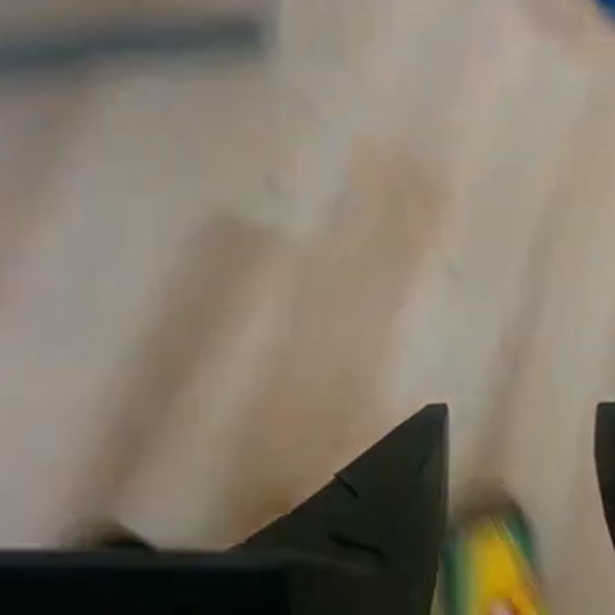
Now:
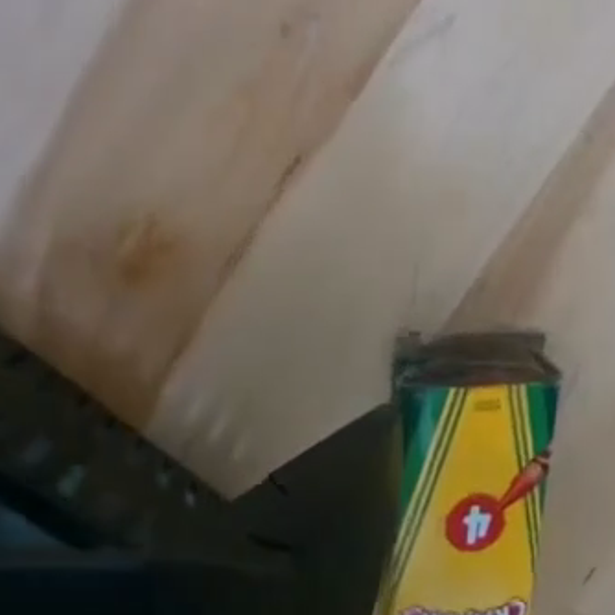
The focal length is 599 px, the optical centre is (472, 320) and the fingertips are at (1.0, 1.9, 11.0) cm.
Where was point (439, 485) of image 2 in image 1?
[478, 589]
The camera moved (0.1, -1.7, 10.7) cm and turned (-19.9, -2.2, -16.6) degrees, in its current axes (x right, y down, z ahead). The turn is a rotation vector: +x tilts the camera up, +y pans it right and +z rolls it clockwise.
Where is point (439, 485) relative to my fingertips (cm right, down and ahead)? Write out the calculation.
In image 1: (478, 589)
Lens distortion: small
Corrected for the turn = (478, 589) rotated by (19.9, 2.2, 16.6) degrees = (457, 362)
Shift in y = 362 - 485 = -123 px
Pixels from centre = 362 - 320 = 42 px
Depth = (focal length * move down - pixels from centre * move ahead) / shift = (599 * (-1.7) - 42 * 10.7) / (-123) = (-1018.3 - 449.4) / (-123) = -1467.7 / (-123) = 11.9 cm
Right of the camera = (x - centre x) * depth / focal length = (439 - 472) * 11.9 / 599 = -0.7 cm
Down from the camera = (y - centre y) * depth / focal length = (485 - 320) * 11.9 / 599 = 3.3 cm
From the fingertips = (right, down, depth) - fingertips = (-0.7, 3.3, 11.9) - (1.0, 1.9, 11.0) = (-1.7, 1.4, 0.9) cm
Is that point where the fingertips would close? maybe
